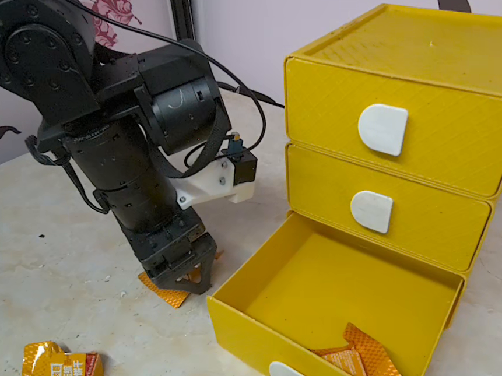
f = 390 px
the white tab handle at (381,126) real width ... 37 millimetres
camera range to the yellow drawer at (450,67) ... 313 millimetres
true distance the bottom drawer at (319,278) to the white tab handle at (381,126) ... 194 millimetres
